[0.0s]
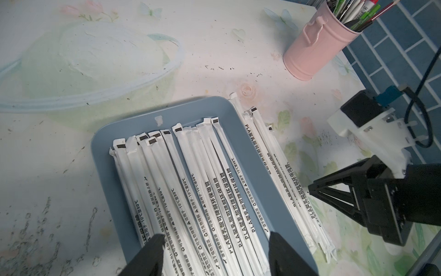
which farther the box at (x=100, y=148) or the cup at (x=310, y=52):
the cup
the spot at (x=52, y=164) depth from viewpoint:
7 inches
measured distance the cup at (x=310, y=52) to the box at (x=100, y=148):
16 inches
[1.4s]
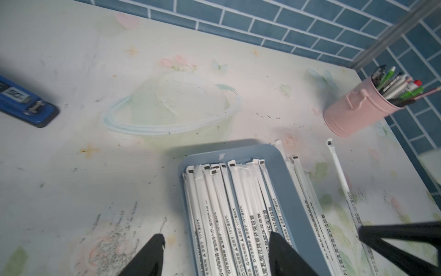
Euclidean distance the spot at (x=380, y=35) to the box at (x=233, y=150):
28 inches
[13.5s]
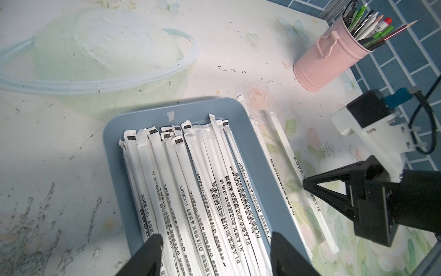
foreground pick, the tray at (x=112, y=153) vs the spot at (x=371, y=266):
the tray at (x=112, y=153)
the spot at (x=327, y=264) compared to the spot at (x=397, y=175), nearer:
the spot at (x=397, y=175)
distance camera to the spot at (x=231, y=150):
10 inches
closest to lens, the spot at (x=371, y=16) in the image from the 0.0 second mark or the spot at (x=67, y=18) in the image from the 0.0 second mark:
the spot at (x=67, y=18) in the image from the 0.0 second mark
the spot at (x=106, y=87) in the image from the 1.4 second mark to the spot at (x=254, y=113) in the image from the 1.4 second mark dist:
12 inches
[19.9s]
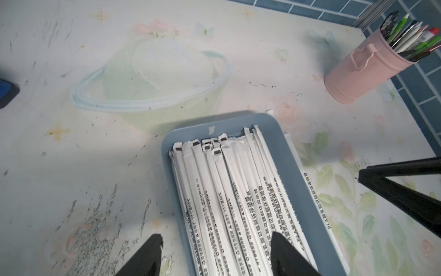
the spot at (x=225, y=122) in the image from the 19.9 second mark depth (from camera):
9 inches
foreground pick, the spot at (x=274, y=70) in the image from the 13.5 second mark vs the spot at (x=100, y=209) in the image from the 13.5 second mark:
the spot at (x=100, y=209) in the image from the 13.5 second mark
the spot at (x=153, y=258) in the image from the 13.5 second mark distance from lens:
3 inches
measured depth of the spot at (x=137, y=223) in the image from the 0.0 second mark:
7 inches
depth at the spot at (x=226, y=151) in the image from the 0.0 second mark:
10 inches
